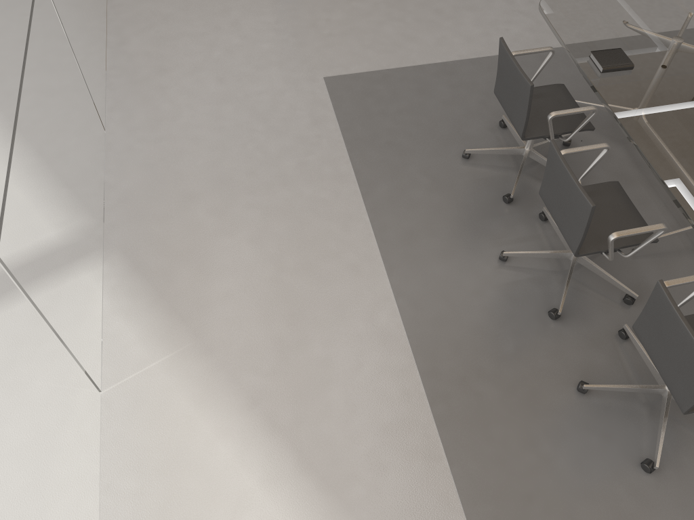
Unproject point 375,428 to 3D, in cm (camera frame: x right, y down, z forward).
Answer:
(13, 78, 278)

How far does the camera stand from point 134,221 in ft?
11.5

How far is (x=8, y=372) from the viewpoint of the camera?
6.28ft

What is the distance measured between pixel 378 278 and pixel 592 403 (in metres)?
1.23

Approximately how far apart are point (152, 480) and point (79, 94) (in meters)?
2.18

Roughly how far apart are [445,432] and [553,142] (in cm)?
143

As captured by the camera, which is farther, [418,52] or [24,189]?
[418,52]

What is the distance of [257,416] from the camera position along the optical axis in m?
2.81

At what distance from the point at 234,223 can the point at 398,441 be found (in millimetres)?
1567

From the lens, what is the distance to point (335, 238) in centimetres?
344

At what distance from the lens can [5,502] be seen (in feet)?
5.72

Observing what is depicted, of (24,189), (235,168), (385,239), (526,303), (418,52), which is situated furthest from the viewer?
(418,52)

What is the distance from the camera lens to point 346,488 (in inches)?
103

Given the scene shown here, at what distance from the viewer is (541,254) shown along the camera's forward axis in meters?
3.28

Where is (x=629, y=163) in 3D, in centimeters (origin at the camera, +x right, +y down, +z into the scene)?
(180, -62, 384)

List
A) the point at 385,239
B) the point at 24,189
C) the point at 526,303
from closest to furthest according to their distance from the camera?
1. the point at 24,189
2. the point at 526,303
3. the point at 385,239

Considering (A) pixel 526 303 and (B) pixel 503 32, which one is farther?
(B) pixel 503 32

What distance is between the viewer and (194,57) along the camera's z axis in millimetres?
4424

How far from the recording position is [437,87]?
4.26 metres

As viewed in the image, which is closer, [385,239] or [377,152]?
[385,239]

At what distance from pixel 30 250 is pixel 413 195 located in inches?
84.0

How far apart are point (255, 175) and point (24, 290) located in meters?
1.80

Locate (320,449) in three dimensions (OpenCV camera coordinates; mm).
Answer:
(-121, 859, 2724)
